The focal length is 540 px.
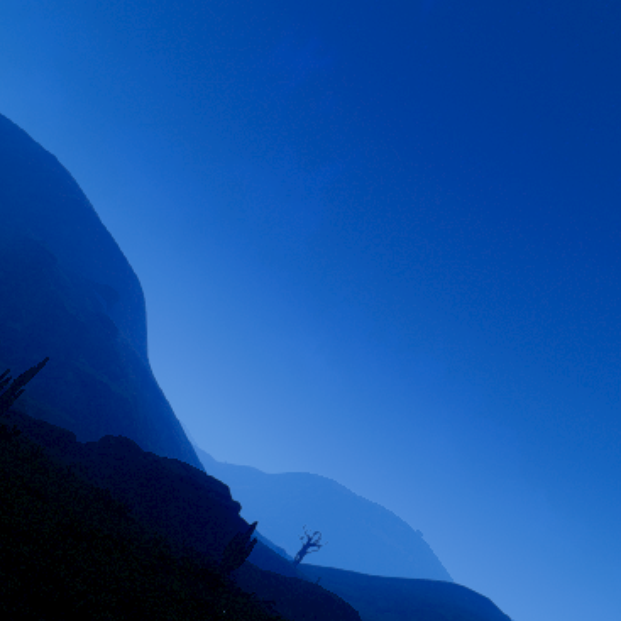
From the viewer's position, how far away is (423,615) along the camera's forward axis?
76.7 metres

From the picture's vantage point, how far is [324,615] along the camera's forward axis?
43.6 meters

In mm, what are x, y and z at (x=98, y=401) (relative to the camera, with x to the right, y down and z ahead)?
(-27282, 11960, 73577)

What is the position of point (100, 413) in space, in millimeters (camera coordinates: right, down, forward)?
(-26583, 13275, 72291)

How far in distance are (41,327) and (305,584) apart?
167 feet

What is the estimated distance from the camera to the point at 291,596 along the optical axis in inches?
1779

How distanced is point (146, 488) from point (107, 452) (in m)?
5.25

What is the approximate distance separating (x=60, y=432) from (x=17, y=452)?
24.7m

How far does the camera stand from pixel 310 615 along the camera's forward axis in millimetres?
42999

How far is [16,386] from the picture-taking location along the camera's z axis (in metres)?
30.2

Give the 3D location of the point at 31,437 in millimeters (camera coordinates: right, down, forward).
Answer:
(-17141, 7882, 35278)

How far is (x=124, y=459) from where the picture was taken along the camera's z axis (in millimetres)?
42121

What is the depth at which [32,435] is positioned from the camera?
37.6 metres

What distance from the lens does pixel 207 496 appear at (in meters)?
40.4

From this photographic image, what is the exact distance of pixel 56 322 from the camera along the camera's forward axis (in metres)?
79.9
